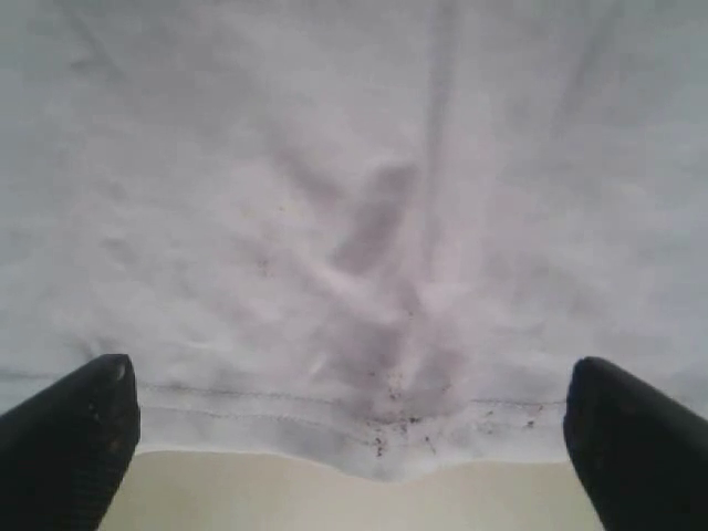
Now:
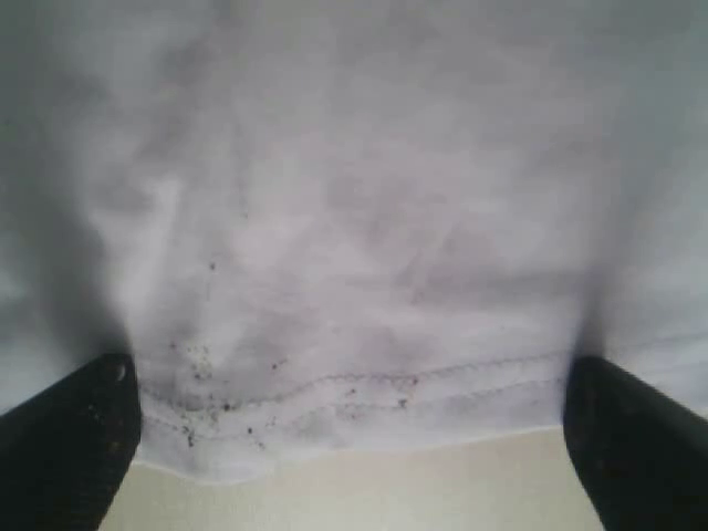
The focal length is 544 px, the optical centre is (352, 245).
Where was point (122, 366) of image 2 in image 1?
on the gripper
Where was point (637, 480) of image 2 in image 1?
on the gripper
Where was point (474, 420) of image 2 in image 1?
hidden
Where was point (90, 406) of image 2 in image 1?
on the gripper
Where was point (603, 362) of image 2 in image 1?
on the gripper
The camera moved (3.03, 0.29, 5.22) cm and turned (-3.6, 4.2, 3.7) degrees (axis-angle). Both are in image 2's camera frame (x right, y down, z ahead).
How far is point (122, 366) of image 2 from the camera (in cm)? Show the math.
Same point in image 1: it moves with the camera, so can't triangulate
Depth by eye ≈ 11.1 cm
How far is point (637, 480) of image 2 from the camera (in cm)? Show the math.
Same point in image 1: it moves with the camera, so can't triangulate
Depth by eye ≈ 9.5 cm
